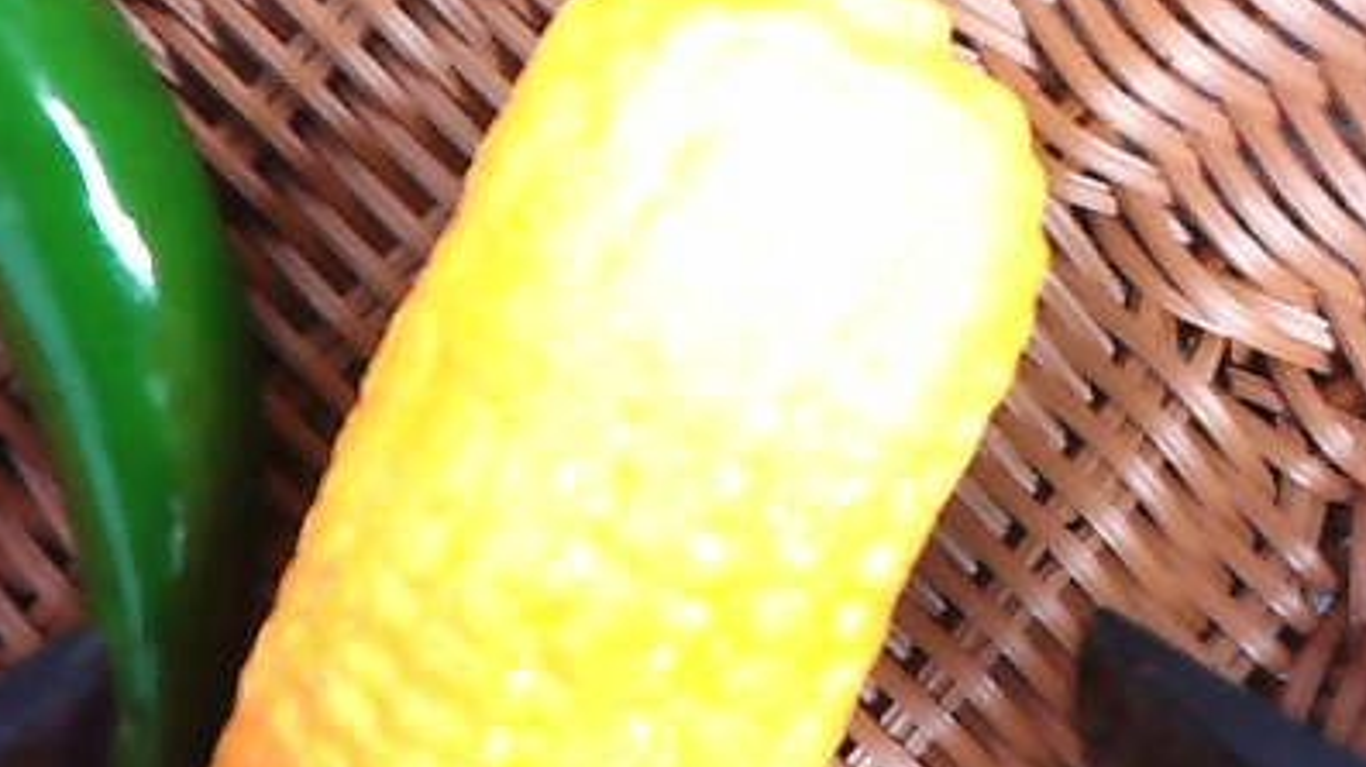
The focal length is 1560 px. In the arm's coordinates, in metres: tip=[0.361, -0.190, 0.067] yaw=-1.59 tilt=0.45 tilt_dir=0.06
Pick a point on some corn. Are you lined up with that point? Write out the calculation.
Corn: pixel (610, 596)
Where the gripper would land: (613, 663)
Gap right in the image: about 0.000 m
Gap up in the image: about 0.007 m
Image right, in the arm's axes = (cos(yaw), sin(yaw)) = (cos(-1.59), sin(-1.59)) = (-0.019, -1.000)
Image up, in the arm's axes = (-sin(yaw), cos(yaw)) = (1.000, -0.019)
Move = gap right * image right + gap up * image up = 0.000 * (-0.019, -1.000) + 0.007 * (1.000, -0.019) = (0.007, 0.000) m
Goal = tip + move = (0.361, -0.190) + (0.007, 0.000) = (0.368, -0.190) m
Distance to move = sqrt(0.007^2 + 0.000^2) = 0.007 m
Lined up (within 0.02 m)? 0.007 < 0.02, so yes
